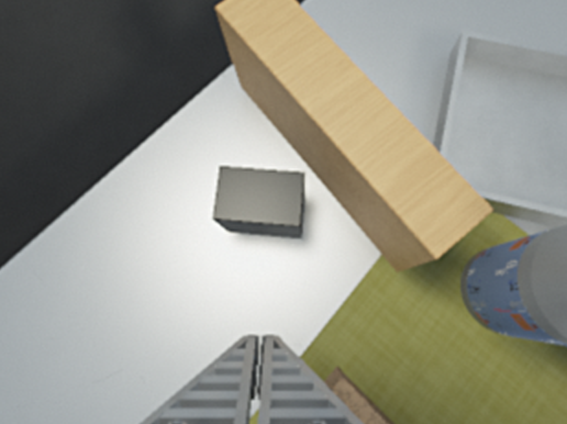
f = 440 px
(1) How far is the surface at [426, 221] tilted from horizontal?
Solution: About 0 degrees
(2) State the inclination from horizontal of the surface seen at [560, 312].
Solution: About 58 degrees
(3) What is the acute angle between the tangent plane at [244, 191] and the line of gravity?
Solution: About 90 degrees
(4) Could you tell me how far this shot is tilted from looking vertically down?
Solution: About 12 degrees
